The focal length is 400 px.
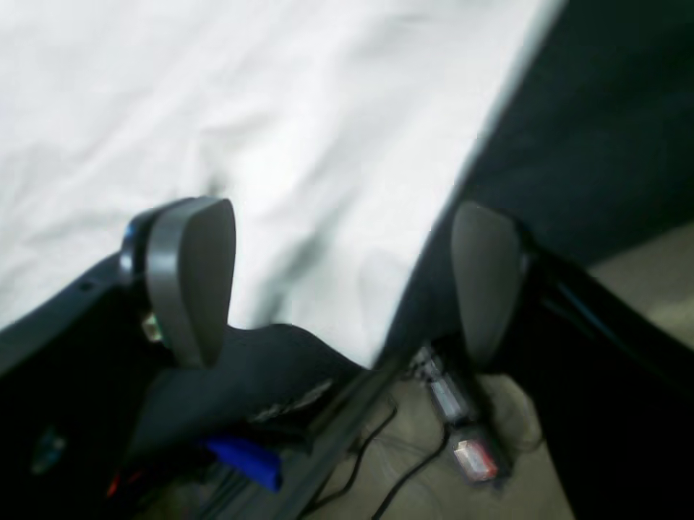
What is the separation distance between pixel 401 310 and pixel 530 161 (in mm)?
82

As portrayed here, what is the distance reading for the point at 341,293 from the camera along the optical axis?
0.194 meters

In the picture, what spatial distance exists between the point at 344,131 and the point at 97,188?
17.8 cm

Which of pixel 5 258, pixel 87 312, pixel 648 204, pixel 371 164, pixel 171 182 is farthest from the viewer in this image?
pixel 5 258

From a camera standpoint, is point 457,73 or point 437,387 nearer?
point 457,73

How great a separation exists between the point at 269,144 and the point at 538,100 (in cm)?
12.2

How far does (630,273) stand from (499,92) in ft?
2.358

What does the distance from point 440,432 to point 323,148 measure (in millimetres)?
875

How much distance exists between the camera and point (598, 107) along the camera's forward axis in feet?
0.479

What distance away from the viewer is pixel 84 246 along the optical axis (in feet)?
0.875

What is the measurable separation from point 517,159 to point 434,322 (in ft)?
0.256

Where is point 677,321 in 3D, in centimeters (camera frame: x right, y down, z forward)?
(57.6, 10.8, 69.5)

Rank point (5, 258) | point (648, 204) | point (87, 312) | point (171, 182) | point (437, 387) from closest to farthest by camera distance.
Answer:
point (87, 312) → point (648, 204) → point (171, 182) → point (5, 258) → point (437, 387)

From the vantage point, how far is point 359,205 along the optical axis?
184mm

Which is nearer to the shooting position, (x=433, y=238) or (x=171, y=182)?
(x=433, y=238)

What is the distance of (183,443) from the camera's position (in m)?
0.263

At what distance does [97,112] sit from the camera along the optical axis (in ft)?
0.814

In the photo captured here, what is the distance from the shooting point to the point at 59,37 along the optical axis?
0.834 feet

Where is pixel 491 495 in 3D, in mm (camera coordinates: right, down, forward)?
(318, 520, 876)

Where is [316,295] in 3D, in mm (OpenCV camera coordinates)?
(-16, 18, 199)

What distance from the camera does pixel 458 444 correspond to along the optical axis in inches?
33.17

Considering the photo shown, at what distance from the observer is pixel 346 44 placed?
180 mm

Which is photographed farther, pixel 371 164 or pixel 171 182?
pixel 171 182
